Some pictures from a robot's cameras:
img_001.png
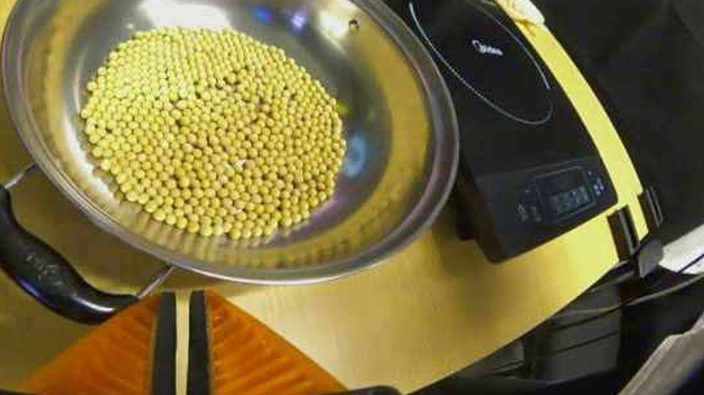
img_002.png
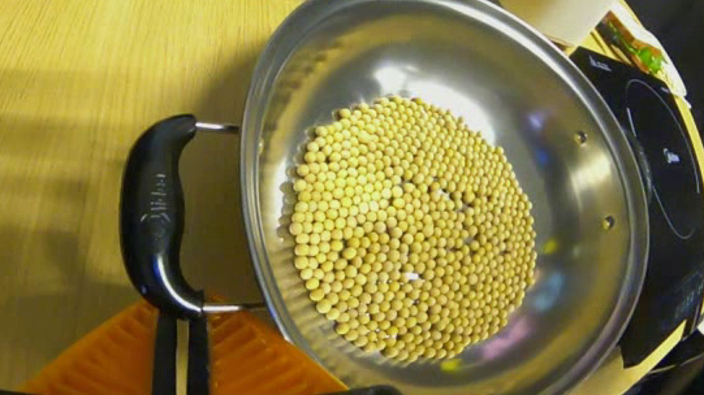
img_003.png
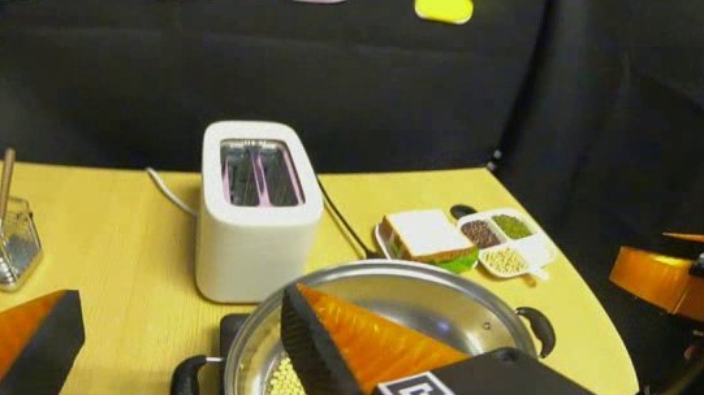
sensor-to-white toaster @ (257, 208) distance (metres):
0.396
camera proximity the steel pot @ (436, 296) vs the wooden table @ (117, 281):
steel pot
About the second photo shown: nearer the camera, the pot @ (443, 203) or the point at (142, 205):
point at (142, 205)
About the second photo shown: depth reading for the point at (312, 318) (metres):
0.200
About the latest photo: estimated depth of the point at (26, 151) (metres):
0.657
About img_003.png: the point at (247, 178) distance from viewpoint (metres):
0.446
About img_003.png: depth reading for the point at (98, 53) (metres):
0.595
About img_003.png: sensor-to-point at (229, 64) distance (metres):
0.699
